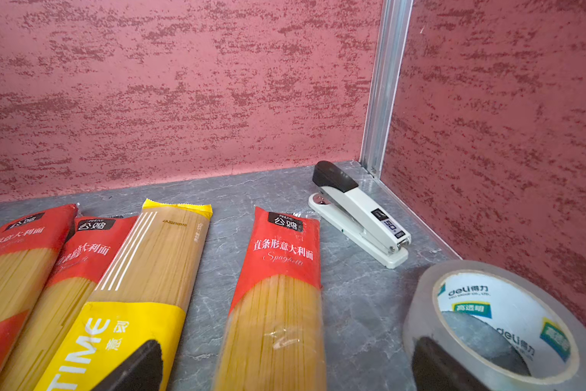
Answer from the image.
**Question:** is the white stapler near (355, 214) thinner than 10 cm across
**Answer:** Yep.

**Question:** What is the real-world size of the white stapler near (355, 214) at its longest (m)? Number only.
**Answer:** 0.143

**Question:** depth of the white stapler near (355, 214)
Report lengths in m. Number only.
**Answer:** 0.302

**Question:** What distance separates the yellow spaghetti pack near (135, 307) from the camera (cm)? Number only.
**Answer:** 21.6

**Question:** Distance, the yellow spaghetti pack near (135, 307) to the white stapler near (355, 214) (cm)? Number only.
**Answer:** 23.5

